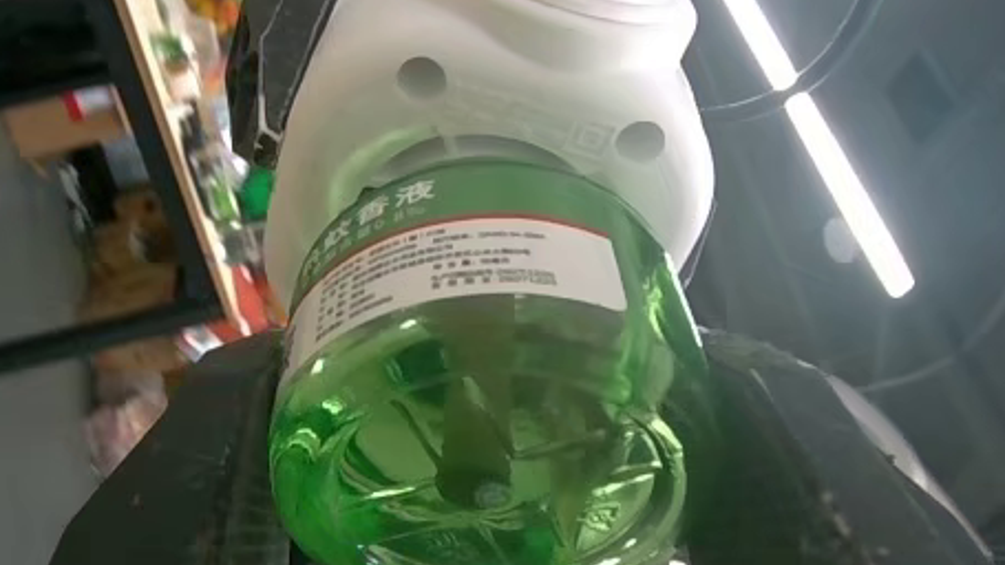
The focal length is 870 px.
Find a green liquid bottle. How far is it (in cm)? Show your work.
Pixel: (493, 424)
Edges: (281, 384), (705, 384)
Apparent size = 705 - 281 = 424 px
Real size ~ 3.7 cm
Depth = focal length * real size / apparent size = 870 * 3.7 / 424 = 7.6 cm
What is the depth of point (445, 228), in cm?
7.6
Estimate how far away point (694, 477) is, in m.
0.077
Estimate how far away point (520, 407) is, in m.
0.072
